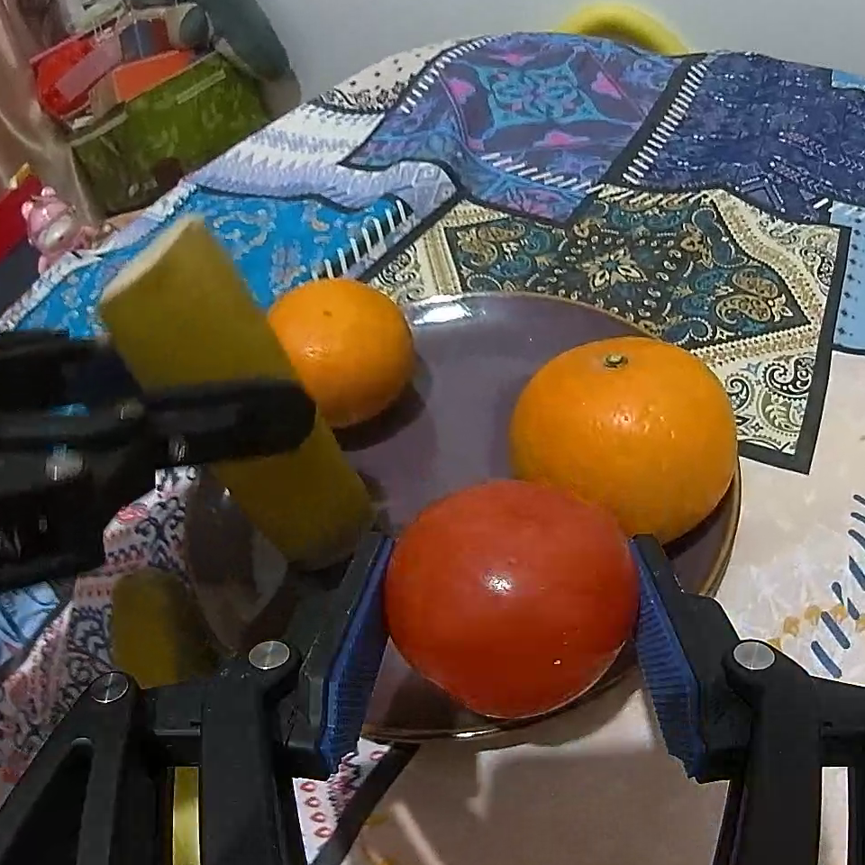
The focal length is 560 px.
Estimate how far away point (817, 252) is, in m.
0.259
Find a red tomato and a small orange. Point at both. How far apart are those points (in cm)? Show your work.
Red tomato: pixel (514, 579), depth ≈ 8.8 cm
Small orange: pixel (629, 424), depth ≈ 14.0 cm
Difference in the image plane ≈ 3.9 cm
Depth difference = 14.0 - 8.8 = 5.2 cm
Total distance = √(difference in the image plane² + depth difference²) = √(3.9² + 5.2²) = 6.5 cm
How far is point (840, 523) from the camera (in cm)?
16.3
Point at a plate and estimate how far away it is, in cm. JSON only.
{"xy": [478, 343], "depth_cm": 23.9}
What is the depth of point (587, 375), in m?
0.151
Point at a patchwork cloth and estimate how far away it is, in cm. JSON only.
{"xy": [839, 241], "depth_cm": 26.4}
